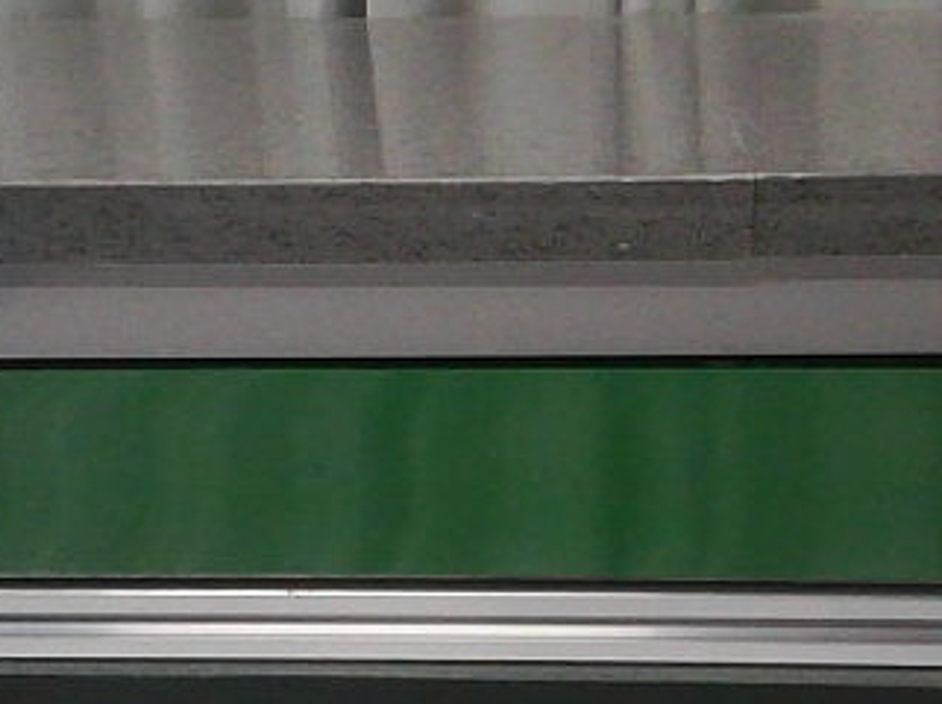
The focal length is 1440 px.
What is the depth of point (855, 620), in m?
0.359
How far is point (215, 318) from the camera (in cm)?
69.3
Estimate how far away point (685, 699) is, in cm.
42.9
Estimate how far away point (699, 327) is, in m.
0.686
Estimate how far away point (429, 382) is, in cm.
47.9
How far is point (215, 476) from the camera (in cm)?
42.3
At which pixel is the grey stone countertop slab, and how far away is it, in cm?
(180, 136), 129.0 cm
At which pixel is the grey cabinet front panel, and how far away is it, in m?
(823, 309), 0.679 m
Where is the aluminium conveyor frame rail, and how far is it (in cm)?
(746, 629), 36.0 cm
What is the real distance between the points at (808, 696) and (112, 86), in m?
1.112
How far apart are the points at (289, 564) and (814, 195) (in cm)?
36.6
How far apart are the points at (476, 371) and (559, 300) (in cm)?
21.3
